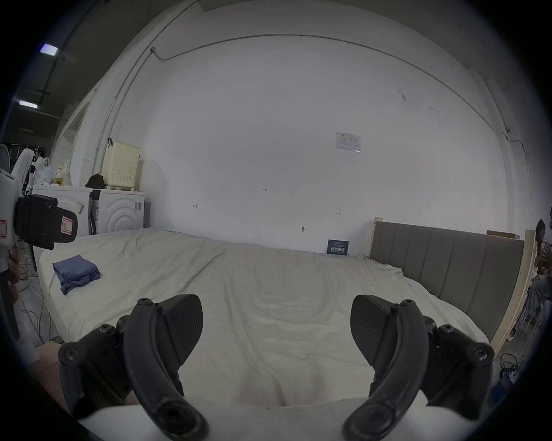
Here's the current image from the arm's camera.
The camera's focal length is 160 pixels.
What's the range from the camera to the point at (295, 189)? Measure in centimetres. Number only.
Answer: 129.2
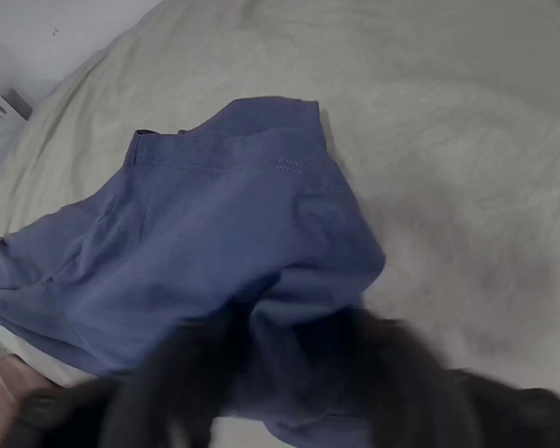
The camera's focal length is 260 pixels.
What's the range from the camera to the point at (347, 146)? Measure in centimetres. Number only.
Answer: 15.3
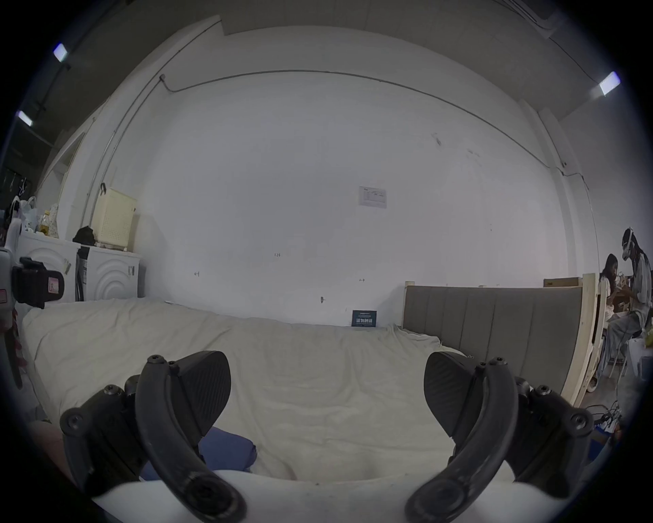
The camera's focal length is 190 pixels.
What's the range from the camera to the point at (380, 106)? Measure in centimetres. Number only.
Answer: 154.4
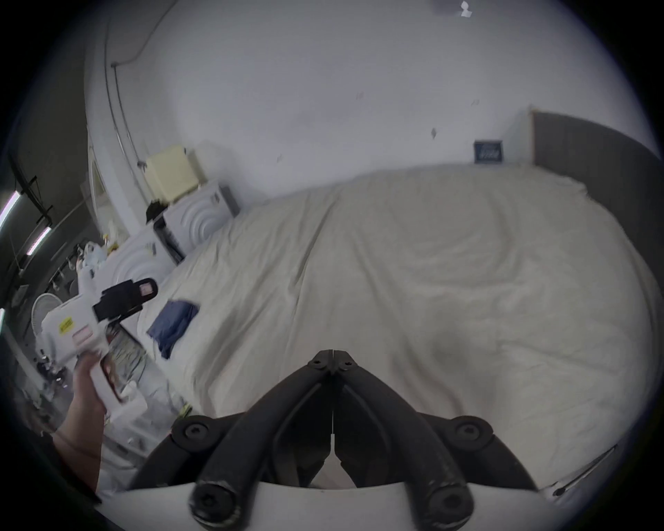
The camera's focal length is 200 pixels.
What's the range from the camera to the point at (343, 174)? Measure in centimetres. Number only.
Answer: 114.1
